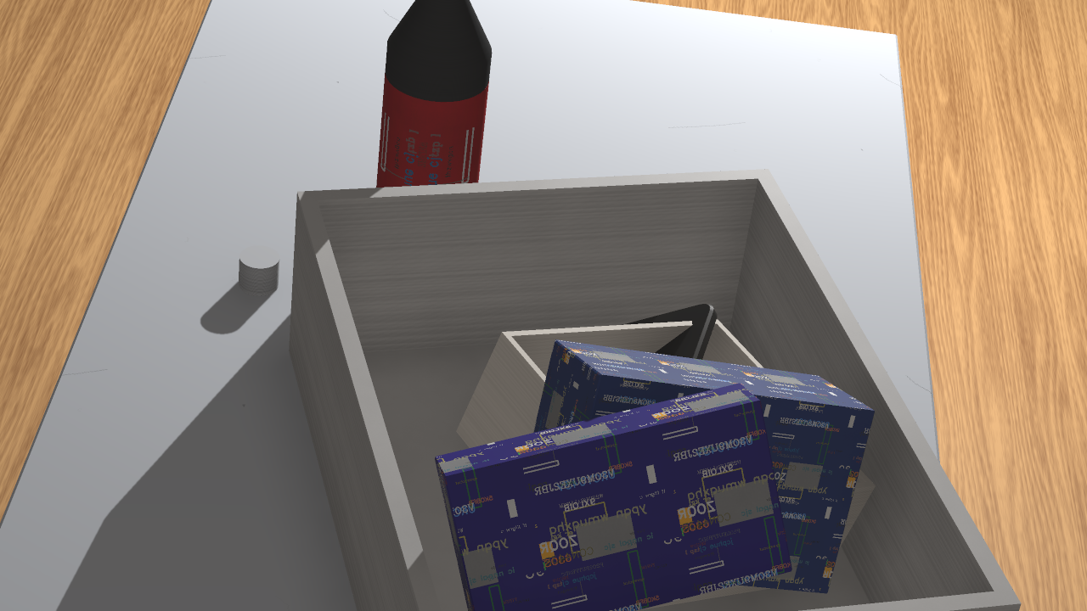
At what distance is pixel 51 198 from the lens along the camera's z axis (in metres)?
2.709

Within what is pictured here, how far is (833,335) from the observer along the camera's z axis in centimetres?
136.4

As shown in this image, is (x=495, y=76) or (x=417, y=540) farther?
(x=495, y=76)

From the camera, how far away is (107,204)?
271.1 cm

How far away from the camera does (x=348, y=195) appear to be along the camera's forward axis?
1406mm

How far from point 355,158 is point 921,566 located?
578 millimetres

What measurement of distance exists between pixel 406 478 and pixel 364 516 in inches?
5.22

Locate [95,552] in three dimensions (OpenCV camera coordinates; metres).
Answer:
(-0.250, 0.137, 1.306)

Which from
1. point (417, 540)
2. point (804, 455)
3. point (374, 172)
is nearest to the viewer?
point (417, 540)

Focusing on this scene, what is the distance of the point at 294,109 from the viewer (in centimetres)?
170.6

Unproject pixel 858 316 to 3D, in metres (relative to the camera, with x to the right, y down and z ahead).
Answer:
(0.211, 0.008, 1.569)

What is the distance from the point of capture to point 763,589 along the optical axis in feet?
4.293

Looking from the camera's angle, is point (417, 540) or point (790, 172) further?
point (790, 172)

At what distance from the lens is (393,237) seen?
56.22 inches

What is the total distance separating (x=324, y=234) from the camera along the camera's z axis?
1.370m

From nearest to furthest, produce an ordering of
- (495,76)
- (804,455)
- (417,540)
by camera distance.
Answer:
1. (417,540)
2. (804,455)
3. (495,76)

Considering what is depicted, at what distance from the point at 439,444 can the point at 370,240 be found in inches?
5.16

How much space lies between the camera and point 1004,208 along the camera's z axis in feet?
9.542

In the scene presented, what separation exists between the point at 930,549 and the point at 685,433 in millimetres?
181

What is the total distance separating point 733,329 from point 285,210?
31.8cm

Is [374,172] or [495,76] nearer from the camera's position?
[374,172]

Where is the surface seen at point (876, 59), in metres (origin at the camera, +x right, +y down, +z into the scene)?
(0.264, -0.195, 1.859)

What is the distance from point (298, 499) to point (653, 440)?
29.2cm
